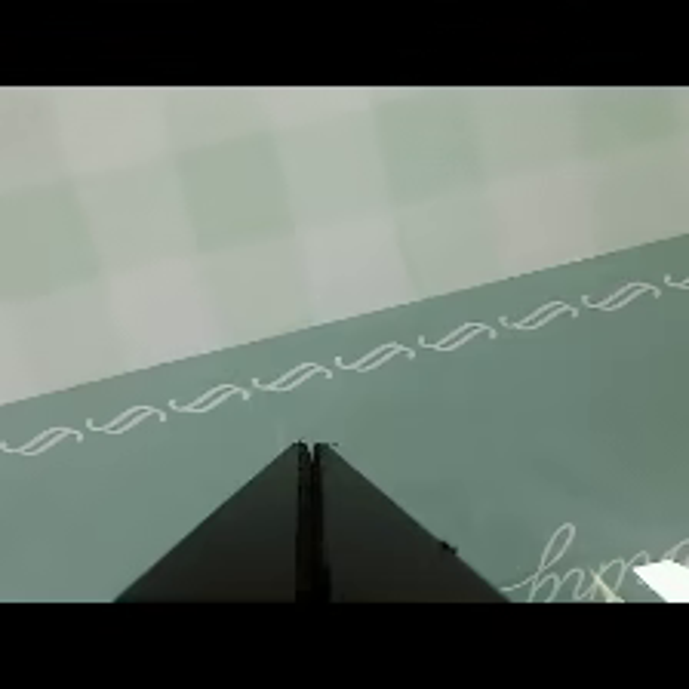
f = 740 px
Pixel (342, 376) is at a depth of 29.9 centimeters.
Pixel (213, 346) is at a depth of 29.4 centimeters.
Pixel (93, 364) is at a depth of 29.2 centimeters.
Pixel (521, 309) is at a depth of 29.8 centimeters.
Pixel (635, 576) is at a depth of 32.1 centimeters.
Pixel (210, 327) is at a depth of 29.3 centimeters.
